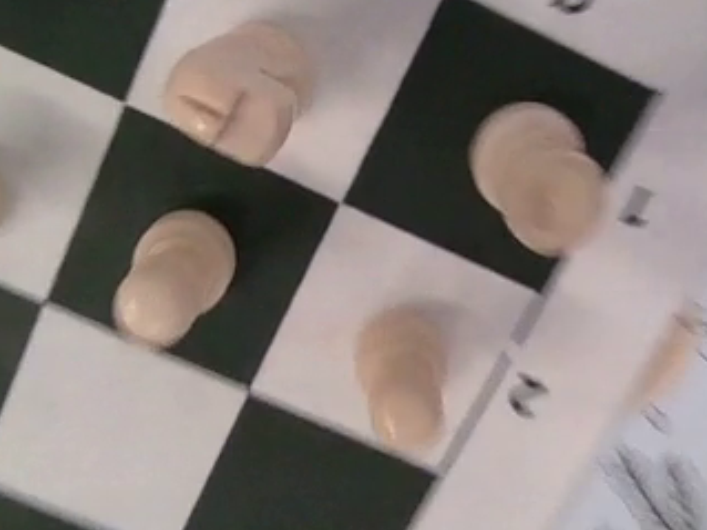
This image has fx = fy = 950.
Between the surface at <632, 171> and the surface at <220, 433>, how far is it?
A. 13.3 inches B. 6.6 inches C. 1.6 inches D. 3.3 inches
=> D. 3.3 inches
Distance between the surface at <639, 145> and the surface at <205, 265> please
A. 2.8 inches B. 6.1 inches
=> A. 2.8 inches
depth of the surface at <220, 433>
A. 30.4 inches B. 6.6 inches C. 14.2 inches D. 65.4 inches
=> B. 6.6 inches
From where the camera sits, does the surface at <171, 471> lie nearer than the surface at <205, 265>?
A. Yes B. No
=> B. No
